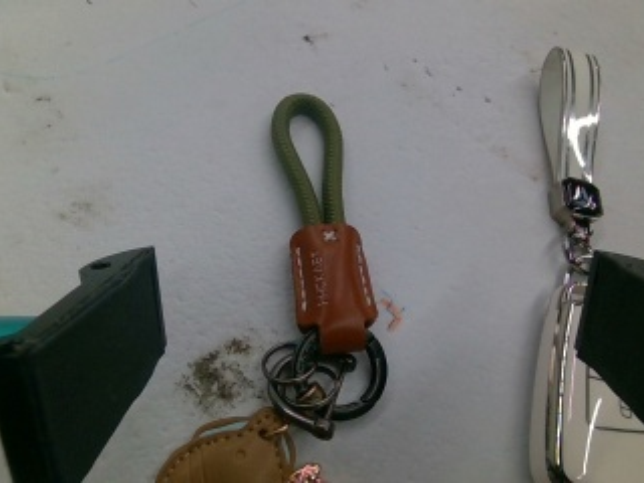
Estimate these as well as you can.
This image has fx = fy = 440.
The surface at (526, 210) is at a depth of 17.1 cm.
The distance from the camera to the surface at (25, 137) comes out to 15.5 cm.
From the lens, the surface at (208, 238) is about 14.6 cm away.
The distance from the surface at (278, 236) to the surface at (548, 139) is 12.6 cm.
